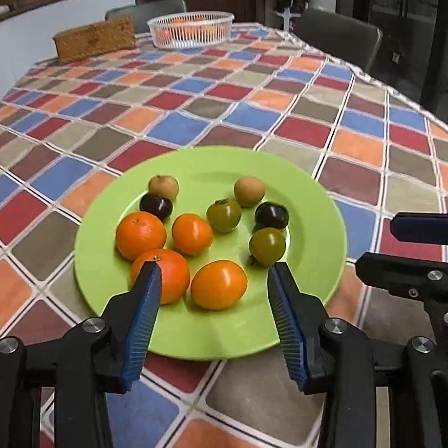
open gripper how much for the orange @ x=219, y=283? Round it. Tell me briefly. Around 4cm, I'd say.
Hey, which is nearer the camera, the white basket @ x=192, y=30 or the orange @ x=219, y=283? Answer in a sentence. The nearer one is the orange.
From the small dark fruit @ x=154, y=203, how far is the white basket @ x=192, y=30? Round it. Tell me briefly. Approximately 70cm.
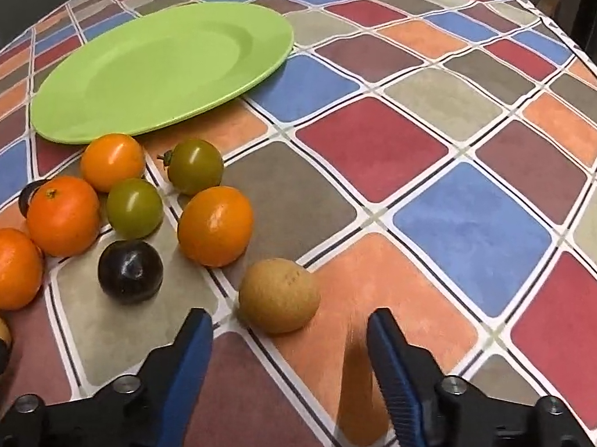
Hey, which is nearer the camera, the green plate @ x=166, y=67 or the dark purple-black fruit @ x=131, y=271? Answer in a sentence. The nearer one is the dark purple-black fruit.
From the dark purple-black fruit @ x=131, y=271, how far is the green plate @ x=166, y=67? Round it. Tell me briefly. Approximately 20cm.
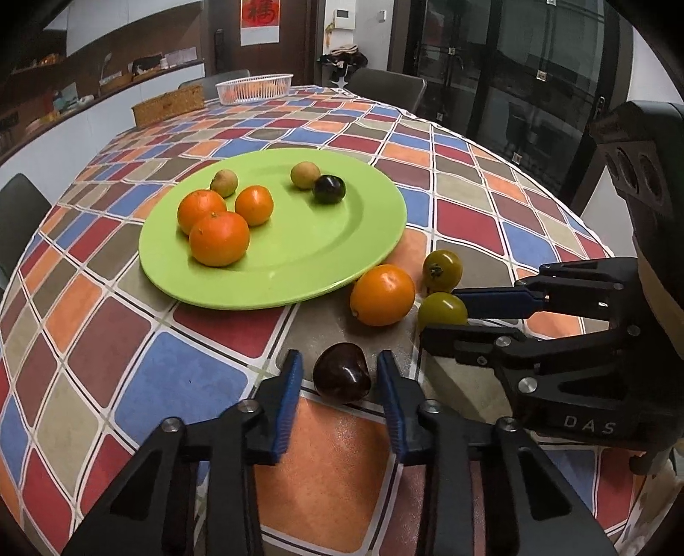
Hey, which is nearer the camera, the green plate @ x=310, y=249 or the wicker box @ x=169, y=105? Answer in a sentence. The nearer one is the green plate.
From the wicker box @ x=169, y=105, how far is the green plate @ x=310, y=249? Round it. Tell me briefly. Approximately 88cm.
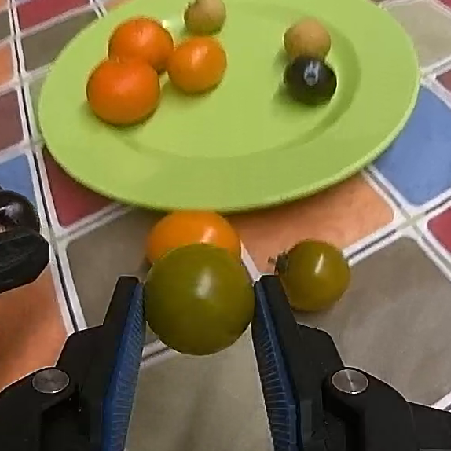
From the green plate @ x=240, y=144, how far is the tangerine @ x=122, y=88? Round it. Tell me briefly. Approximately 7cm.
